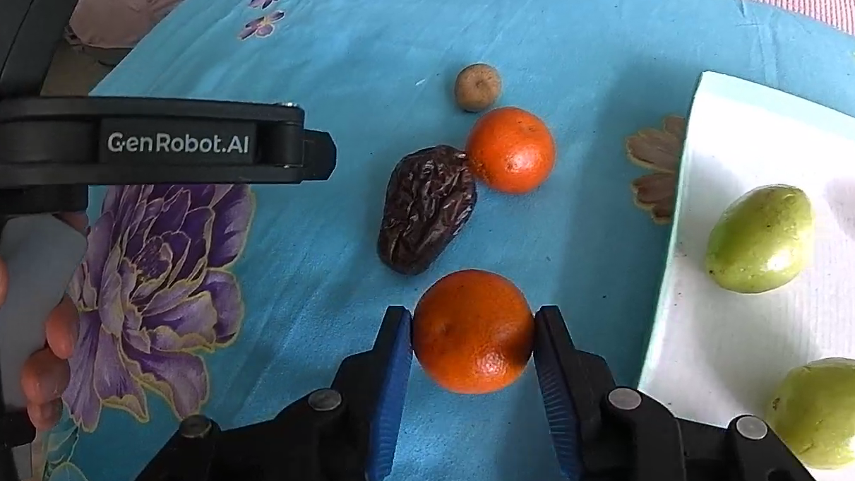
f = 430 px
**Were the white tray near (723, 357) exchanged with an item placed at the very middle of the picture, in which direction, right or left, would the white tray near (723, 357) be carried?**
left

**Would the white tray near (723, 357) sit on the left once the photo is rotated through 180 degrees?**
yes

